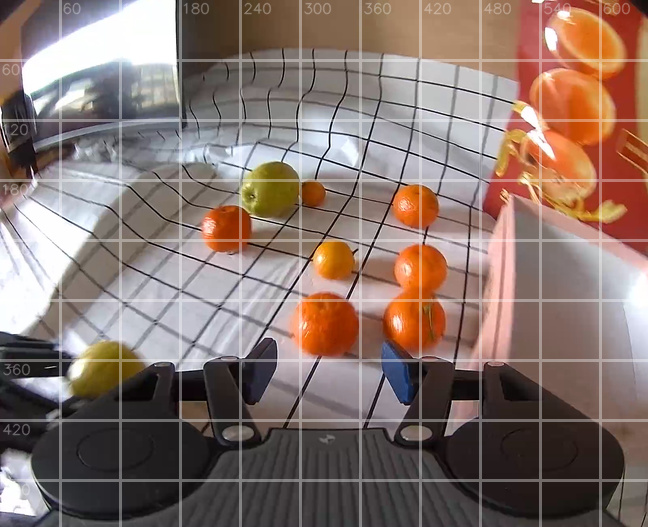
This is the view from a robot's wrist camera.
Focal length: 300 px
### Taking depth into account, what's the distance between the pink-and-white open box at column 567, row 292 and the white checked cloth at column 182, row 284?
377 millimeters

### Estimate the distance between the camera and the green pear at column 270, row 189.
282 millimeters

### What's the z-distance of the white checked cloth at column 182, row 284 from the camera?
257 millimeters

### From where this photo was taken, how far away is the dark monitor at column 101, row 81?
309 millimeters

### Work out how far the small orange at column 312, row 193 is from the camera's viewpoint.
321 millimeters

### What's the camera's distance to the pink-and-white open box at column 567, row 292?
233 millimeters

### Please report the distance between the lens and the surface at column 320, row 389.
191 millimeters

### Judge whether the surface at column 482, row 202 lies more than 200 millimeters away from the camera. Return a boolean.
true

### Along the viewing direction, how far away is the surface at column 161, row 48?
244 millimeters

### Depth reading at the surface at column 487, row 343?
171 millimeters

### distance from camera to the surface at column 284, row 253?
282 millimeters

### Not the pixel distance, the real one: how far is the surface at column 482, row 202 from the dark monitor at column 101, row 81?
597 millimeters

